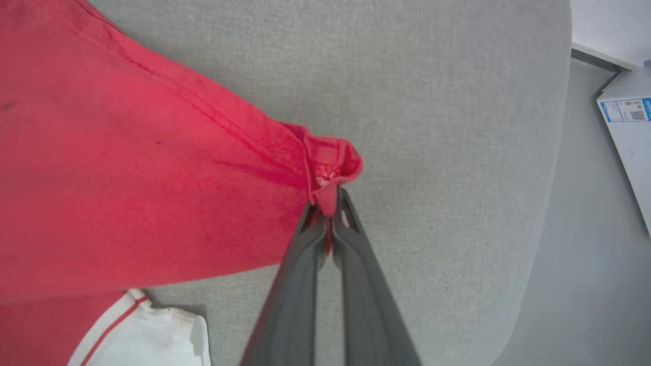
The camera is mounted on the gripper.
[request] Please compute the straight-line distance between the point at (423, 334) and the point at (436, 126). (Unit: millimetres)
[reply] 210 millimetres.
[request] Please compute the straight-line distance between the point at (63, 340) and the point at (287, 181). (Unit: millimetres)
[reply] 220 millimetres.
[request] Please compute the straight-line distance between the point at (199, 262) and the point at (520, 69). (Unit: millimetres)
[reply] 351 millimetres.
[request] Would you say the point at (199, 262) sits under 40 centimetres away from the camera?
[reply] Yes.
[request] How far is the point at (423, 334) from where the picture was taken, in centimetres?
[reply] 25.2 centimetres.
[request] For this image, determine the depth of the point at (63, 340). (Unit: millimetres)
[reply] 184 millimetres.
